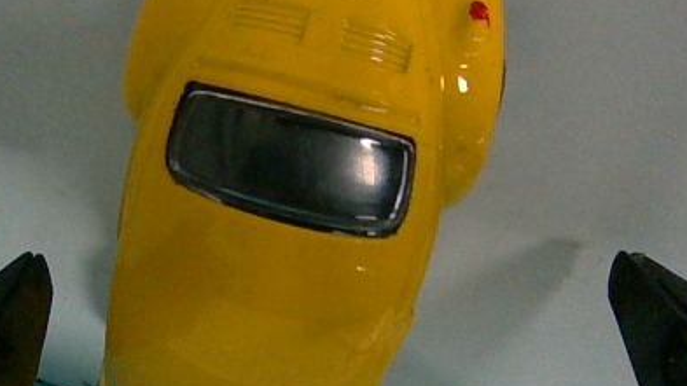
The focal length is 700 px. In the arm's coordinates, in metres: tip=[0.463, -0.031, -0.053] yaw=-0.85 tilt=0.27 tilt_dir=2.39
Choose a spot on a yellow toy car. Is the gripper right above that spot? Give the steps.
Yellow toy car: pixel (284, 208)
Going straight down, the gripper lands at: (317, 258)
Offset right in the picture ≈ -0.002 m
Offset up in the picture ≈ 0.023 m
Picture right, in the arm's axes = (cos(yaw), sin(yaw)) = (cos(-0.85), sin(-0.85)) = (0.660, -0.751)
Picture up, in the arm's axes = (-sin(yaw), cos(yaw)) = (0.751, 0.660)
Move = offset right × picture right + offset up × picture up = -0.002 × (0.660, -0.751) + 0.023 × (0.751, 0.660) = (0.016, 0.017) m
Target = tip + move = (0.463, -0.031) + (0.016, 0.017) = (0.479, -0.014) m
Distance to move = √(0.016² + 0.017²) = 0.023 m
Lined up (within 0.02 m)? 0.023 ≥ 0.02, so no
